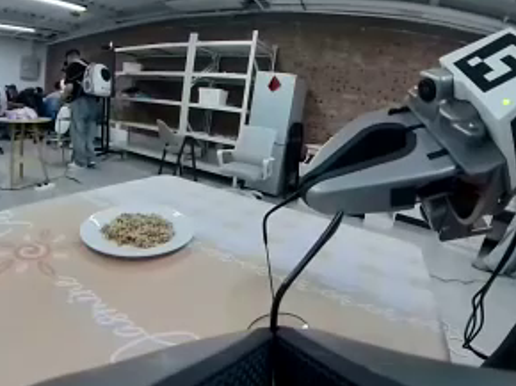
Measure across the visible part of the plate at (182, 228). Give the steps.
True size ≈ 15.2 cm
Opposite edges: (80, 230), (193, 230)
Apparent size = 193 - 80 = 113 px
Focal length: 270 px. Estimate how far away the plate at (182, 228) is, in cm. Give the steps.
Depth = focal length · true size / apparent size = 270 · 15.2 / 113 = 36.3 cm
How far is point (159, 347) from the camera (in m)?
0.184
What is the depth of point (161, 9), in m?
3.948
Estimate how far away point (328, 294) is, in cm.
29.2
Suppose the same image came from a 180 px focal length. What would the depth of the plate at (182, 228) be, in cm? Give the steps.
Depth = focal length · true size / apparent size = 180 · 15.2 / 113 = 24.2 cm
